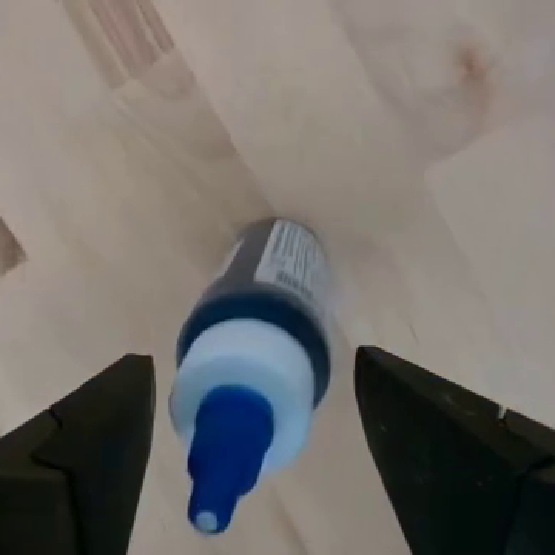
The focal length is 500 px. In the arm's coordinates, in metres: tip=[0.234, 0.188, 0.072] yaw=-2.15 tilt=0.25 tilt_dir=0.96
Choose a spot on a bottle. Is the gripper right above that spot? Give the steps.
Bottle: at (253, 349)
Going straight down, the gripper lands at: (257, 365)
Error right in the picture ≈ 0.003 m
Error up in the picture ≈ 0.017 m
Picture right, in the arm's axes = (cos(yaw), sin(yaw)) = (cos(-2.15), sin(-2.15)) = (-0.547, -0.837)
Picture up, in the arm's axes = (-sin(yaw), cos(yaw)) = (0.837, -0.547)
Move = error right · picture right + error up · picture up = 0.003 · (-0.547, -0.837) + 0.017 · (0.837, -0.547) = (0.013, -0.012) m
Target = tip + move = (0.234, 0.188) + (0.013, -0.012) = (0.247, 0.176) m
Length of the move = √(0.013² + (-0.012)²) = 0.018 m
Lined up (within 0.02 m)? 0.018 < 0.02, so yes
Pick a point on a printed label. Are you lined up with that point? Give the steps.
Printed label: at (293, 262)
Going straight down, the gripper lands at: (257, 365)
Error right in the picture ≈ 0.004 m
Error up in the picture ≈ 0.017 m
Picture right, in the arm's axes = (cos(yaw), sin(yaw)) = (cos(-2.15), sin(-2.15)) = (-0.547, -0.837)
Picture up, in the arm's axes = (-sin(yaw), cos(yaw)) = (0.837, -0.547)
Move = error right · picture right + error up · picture up = 0.004 · (-0.547, -0.837) + 0.017 · (0.837, -0.547) = (0.012, -0.013) m
Target = tip + move = (0.234, 0.188) + (0.012, -0.013) = (0.246, 0.175) m
Length of the move = √(0.012² + (-0.013)²) = 0.018 m
Lined up (within 0.02 m)? 0.018 < 0.02, so yes
